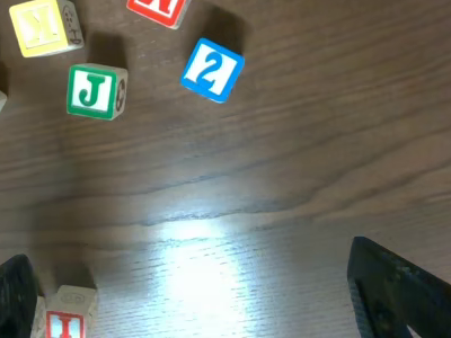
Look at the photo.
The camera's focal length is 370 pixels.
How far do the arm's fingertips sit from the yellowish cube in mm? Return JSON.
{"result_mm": 181}

